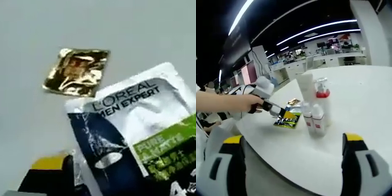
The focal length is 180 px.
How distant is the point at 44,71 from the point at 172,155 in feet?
0.54

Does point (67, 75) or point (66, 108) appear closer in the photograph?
point (66, 108)

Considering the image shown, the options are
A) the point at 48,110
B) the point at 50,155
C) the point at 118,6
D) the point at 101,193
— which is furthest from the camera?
the point at 118,6

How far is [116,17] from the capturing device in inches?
9.23

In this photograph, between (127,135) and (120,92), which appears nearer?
(127,135)

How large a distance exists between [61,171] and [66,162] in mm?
10

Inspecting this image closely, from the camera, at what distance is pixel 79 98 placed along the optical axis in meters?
0.18

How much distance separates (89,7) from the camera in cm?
26.1

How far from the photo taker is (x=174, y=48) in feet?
0.61

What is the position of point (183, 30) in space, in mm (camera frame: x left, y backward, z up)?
(-107, -200, 88)

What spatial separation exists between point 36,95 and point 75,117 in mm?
58

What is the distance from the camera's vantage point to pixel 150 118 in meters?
0.15

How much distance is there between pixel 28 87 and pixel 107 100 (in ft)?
0.33

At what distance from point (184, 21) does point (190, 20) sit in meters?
0.01

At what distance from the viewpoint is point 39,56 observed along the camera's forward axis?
22.4 centimetres

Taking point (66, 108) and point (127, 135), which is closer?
point (127, 135)

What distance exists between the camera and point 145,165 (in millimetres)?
134

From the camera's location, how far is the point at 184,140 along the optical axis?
0.442 feet

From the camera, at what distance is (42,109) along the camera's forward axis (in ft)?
0.60

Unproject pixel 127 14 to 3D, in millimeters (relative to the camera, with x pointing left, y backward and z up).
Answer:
(-36, -234, 118)

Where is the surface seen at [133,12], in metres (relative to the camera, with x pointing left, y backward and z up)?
(-0.045, -0.236, 0.124)

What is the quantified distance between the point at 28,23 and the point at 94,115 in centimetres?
21.0

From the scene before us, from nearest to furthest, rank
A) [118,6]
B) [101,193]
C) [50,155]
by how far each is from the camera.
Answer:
1. [101,193]
2. [50,155]
3. [118,6]
